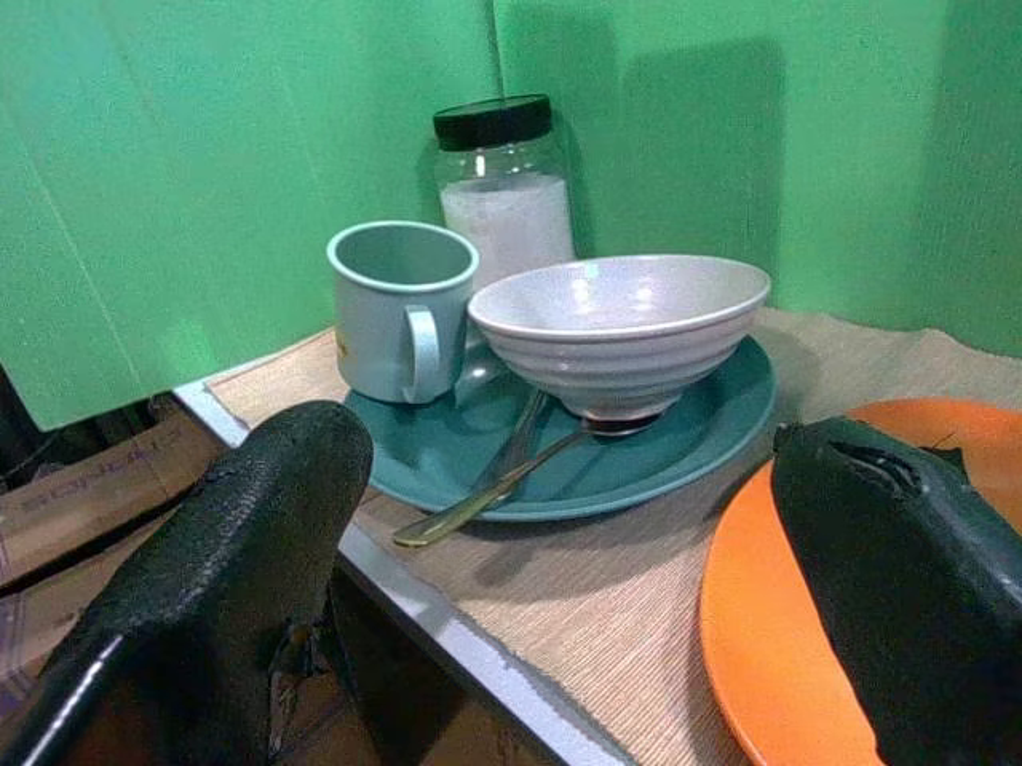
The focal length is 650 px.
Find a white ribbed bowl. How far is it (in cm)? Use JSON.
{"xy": [609, 334], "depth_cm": 25.8}
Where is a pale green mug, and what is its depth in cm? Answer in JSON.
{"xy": [403, 272], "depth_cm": 33.0}
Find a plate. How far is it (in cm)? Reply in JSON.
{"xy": [751, 661], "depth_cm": 19.7}
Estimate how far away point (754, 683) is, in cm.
19.0
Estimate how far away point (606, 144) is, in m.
0.445
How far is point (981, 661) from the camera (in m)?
0.060
